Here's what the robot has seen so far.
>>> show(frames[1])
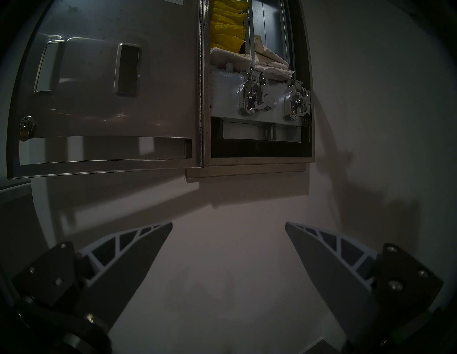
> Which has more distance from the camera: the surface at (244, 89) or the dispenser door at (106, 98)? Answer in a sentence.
Between the dispenser door at (106, 98) and the surface at (244, 89), the object deeper in the scene is the surface at (244, 89).
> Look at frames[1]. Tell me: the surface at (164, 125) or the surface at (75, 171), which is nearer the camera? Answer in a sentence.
The surface at (164, 125) and the surface at (75, 171) differ in depth, and the closer of them is the surface at (75, 171).
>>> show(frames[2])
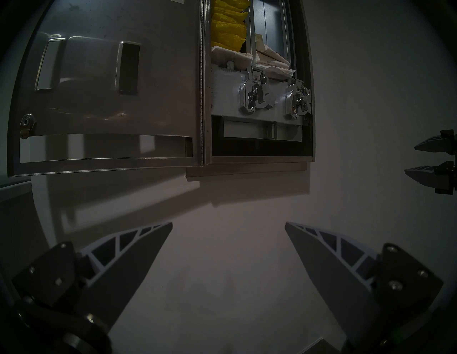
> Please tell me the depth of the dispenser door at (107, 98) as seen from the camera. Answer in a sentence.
The estimated depth of the dispenser door at (107, 98) from the camera is 0.227 m.
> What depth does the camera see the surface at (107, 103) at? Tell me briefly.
The surface at (107, 103) sits 0.227 m from the camera.
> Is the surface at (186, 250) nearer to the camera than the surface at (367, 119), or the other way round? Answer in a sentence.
The nearer to the camera, of the surface at (367, 119) and the surface at (186, 250), is the surface at (186, 250).
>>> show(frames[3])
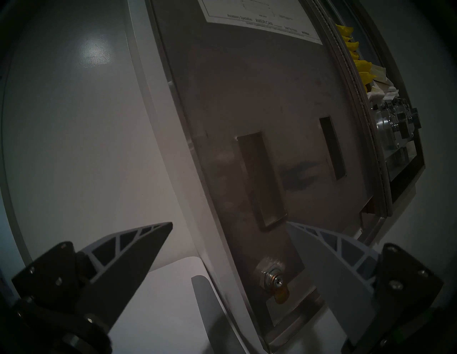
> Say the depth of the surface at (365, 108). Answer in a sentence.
From where the picture was taken, the surface at (365, 108) is about 0.254 m away.
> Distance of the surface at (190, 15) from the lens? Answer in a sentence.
The distance from the camera to the surface at (190, 15) is 0.134 m.
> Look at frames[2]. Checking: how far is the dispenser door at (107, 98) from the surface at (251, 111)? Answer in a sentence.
The surface at (251, 111) lies at a distance from the dispenser door at (107, 98) of about 0.253 m.
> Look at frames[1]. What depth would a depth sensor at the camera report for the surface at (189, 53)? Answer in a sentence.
From the lens, the surface at (189, 53) is about 0.290 m away.
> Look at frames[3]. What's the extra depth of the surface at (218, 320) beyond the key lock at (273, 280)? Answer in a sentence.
The camera's distance to the surface at (218, 320) is greater than its distance to the key lock at (273, 280) by 0.066 m.
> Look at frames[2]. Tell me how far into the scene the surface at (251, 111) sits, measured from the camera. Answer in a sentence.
Seen from the camera, the surface at (251, 111) lies at a depth of 0.344 m.
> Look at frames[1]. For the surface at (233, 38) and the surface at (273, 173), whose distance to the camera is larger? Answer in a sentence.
Seen from the camera, of the surface at (233, 38) and the surface at (273, 173) the further one is the surface at (273, 173).
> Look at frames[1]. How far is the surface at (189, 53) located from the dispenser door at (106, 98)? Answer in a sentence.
Taking depth into account, the surface at (189, 53) and the dispenser door at (106, 98) are 0.167 m apart.
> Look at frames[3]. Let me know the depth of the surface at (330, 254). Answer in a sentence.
From where the picture was taken, the surface at (330, 254) is about 0.070 m away.
